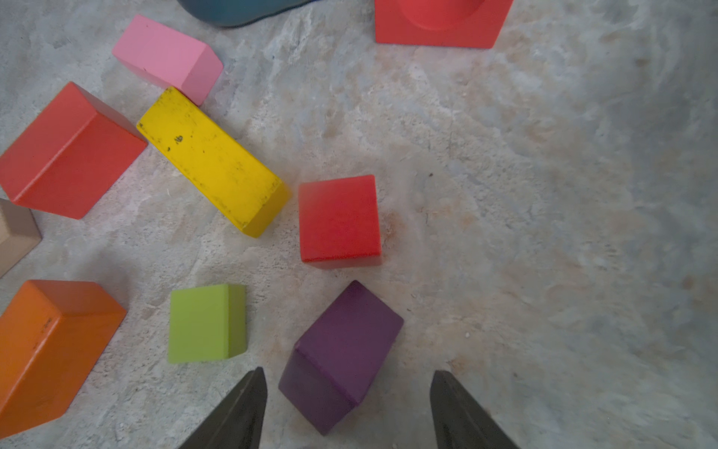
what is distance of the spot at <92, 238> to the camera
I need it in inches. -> 5.8 inches or so.
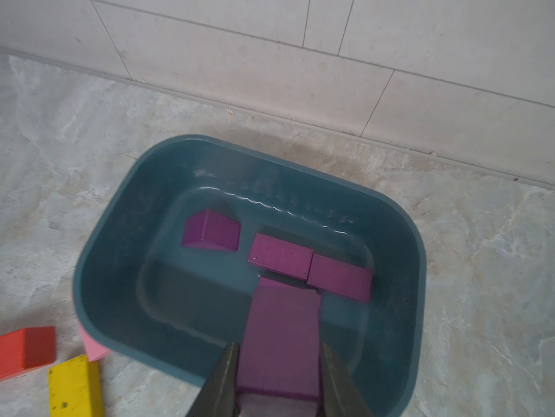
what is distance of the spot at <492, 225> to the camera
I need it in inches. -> 10.4 inches or so.
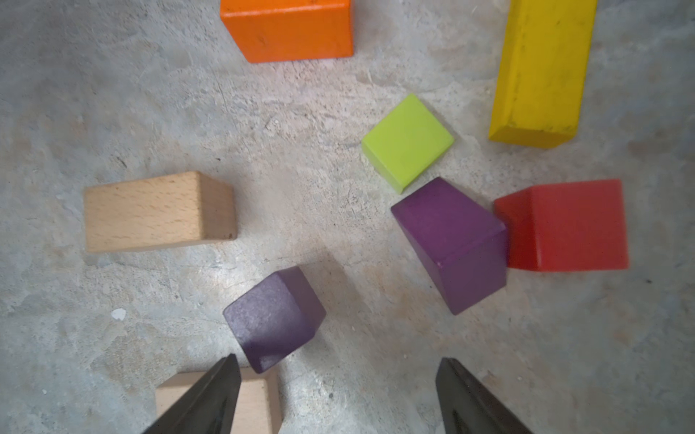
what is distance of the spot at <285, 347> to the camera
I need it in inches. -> 3.9 inches or so.
